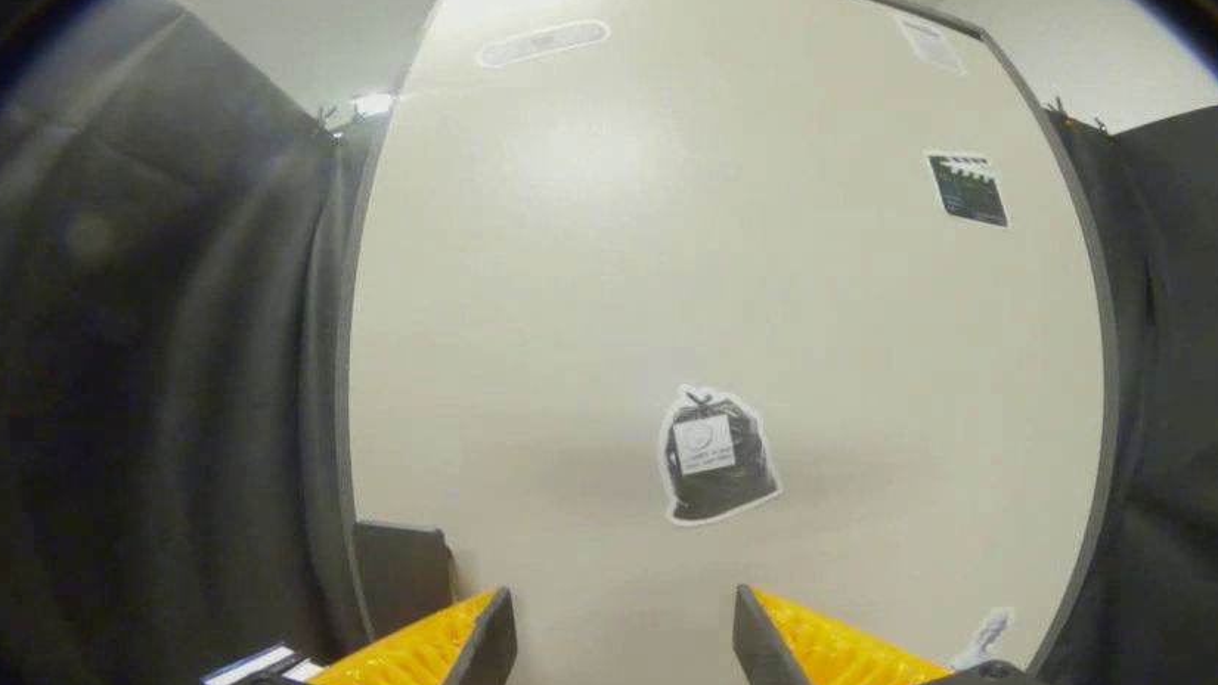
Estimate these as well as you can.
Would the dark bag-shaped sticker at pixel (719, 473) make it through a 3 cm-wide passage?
No

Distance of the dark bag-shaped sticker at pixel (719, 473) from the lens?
~19.7 cm

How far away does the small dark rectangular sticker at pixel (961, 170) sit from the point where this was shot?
~19.8 cm

